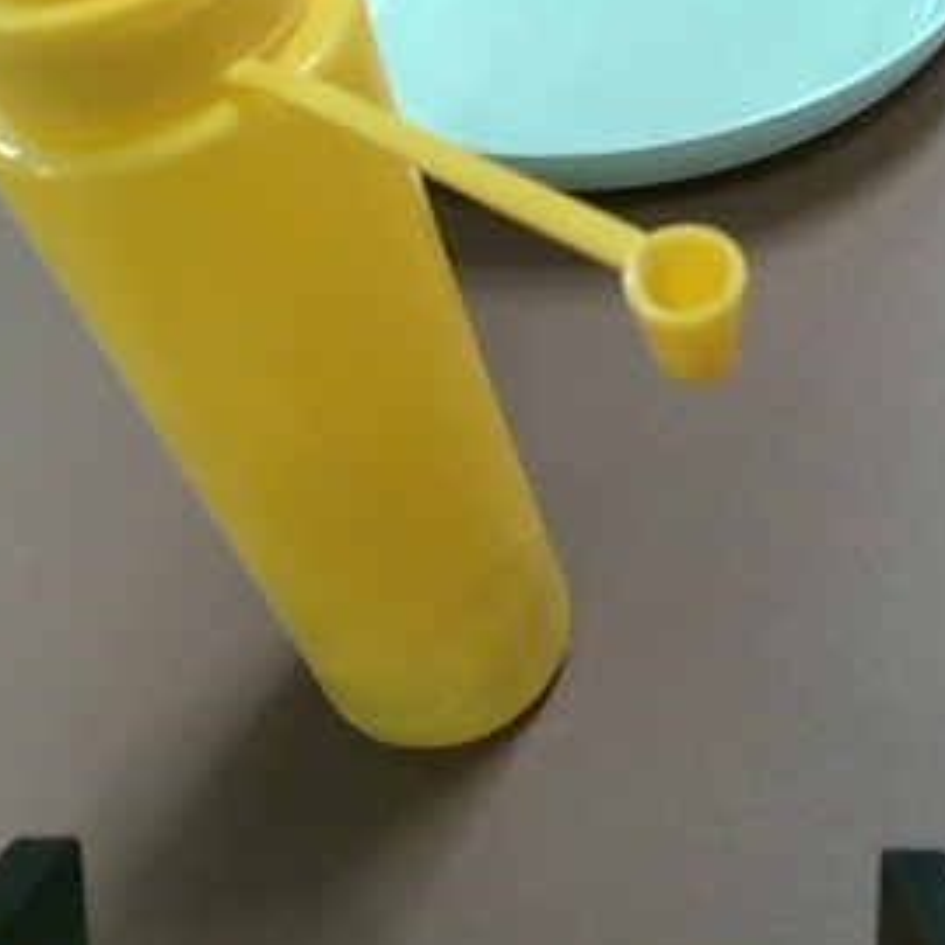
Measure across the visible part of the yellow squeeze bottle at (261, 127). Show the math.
Physical size ≈ 4.5 cm
Opposite edges: (50, 267), (377, 51)
Size in the image = √((377 - 50)² + (267 - 51)²) = 392 px
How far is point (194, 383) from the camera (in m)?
0.164
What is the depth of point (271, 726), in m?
0.247
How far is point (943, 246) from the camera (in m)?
0.299
